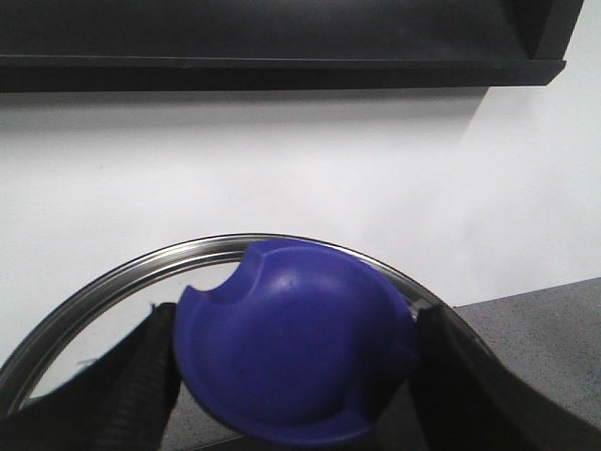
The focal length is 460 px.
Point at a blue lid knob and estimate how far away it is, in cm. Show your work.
Pixel: (286, 349)
Edge pixels: (216, 287), (383, 407)
Apparent span = sqrt((383 - 216)^2 + (407 - 287)^2) = 206 px
True span: about 4.9 cm
Depth = focal length * true span / apparent span = 460 * 4.9 / 206 = 10.9 cm
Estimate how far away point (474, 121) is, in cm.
48.5
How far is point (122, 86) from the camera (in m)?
0.285
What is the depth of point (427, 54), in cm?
35.9
